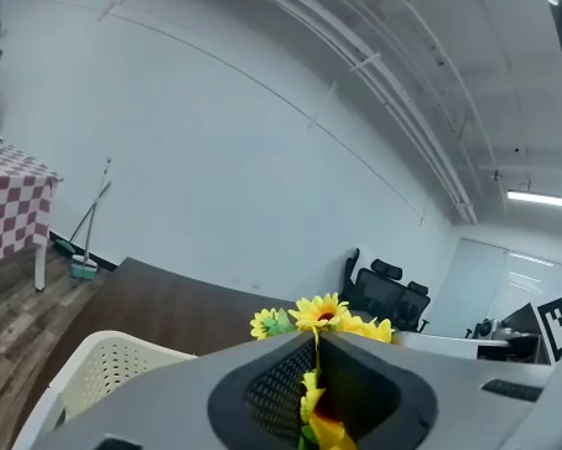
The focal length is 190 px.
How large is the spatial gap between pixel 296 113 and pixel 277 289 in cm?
180.0

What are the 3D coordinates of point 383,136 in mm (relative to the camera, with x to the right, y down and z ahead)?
(1258, -1160, 2042)

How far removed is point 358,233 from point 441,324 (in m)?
2.701

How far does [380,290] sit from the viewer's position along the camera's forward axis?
1.577 m

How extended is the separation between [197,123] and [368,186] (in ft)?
6.256

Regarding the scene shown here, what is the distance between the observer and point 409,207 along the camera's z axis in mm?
2384

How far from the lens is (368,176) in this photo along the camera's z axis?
6.772 ft

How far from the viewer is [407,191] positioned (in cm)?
232.6

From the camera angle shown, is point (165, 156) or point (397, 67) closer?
point (165, 156)

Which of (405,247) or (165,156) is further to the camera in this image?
(405,247)

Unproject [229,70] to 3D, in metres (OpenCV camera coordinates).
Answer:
(-0.517, -1.374, 1.441)

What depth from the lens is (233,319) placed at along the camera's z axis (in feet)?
1.635

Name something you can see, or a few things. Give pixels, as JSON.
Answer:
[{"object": "basket", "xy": [98, 365]}]

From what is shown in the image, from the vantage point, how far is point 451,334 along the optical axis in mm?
2186

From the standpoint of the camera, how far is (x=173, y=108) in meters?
1.387

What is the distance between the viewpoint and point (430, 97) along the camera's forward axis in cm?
189.8

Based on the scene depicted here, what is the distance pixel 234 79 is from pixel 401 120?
177.6 cm

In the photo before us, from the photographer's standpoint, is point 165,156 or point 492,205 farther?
point 492,205
